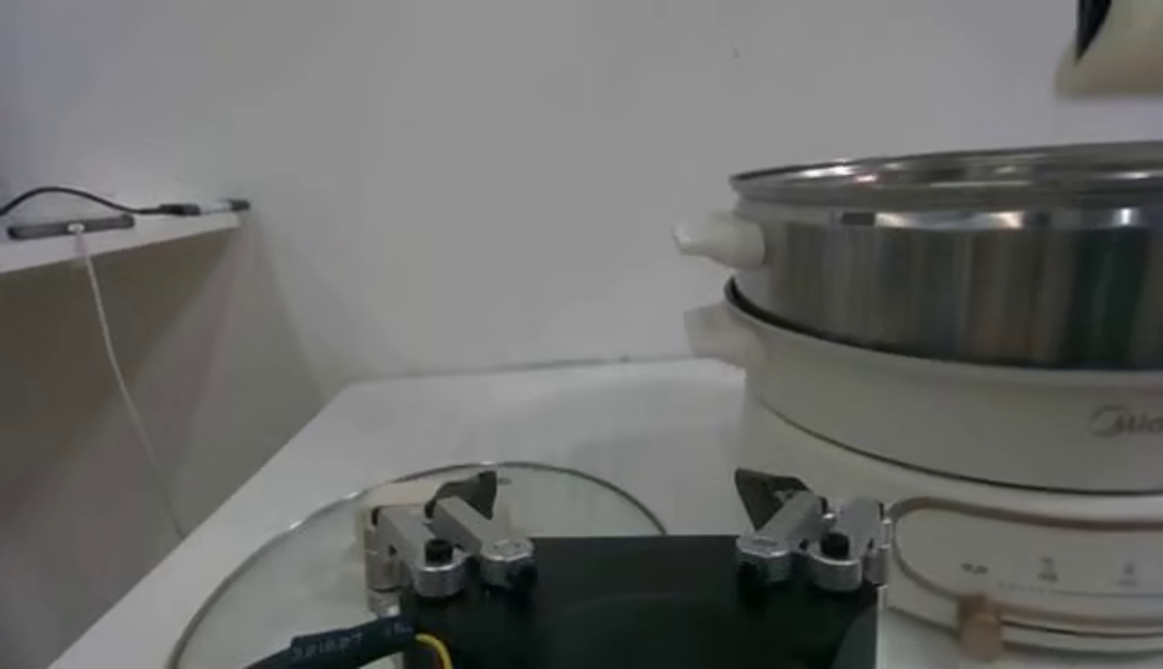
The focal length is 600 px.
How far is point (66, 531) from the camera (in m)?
0.804
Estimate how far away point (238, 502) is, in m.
0.471
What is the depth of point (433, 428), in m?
0.574
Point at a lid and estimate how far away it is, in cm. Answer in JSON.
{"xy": [1087, 184], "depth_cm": 21.5}
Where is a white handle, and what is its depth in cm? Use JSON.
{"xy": [724, 237], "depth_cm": 32.9}
